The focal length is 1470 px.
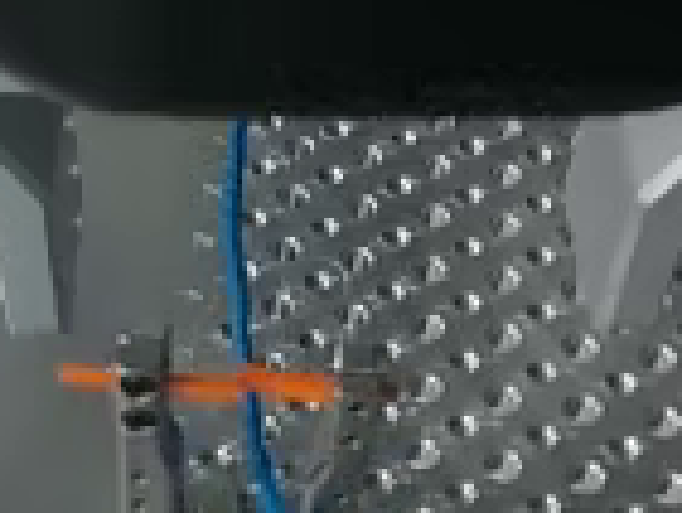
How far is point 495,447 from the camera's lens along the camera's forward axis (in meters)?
0.368

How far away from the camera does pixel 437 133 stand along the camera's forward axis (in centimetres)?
43.7

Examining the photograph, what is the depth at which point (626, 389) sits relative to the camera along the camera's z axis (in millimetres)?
389

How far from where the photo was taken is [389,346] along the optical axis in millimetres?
387

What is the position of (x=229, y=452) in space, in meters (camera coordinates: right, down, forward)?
(-0.027, 0.048, 0.358)

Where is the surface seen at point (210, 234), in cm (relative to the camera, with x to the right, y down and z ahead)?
(-3.6, -0.6, 40.3)

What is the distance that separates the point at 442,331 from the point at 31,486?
116mm

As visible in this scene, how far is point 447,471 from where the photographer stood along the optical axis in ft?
1.188

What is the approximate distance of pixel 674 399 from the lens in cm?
38.5

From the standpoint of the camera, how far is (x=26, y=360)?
1.210 feet

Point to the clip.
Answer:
[210,389]

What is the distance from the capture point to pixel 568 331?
39.4 centimetres
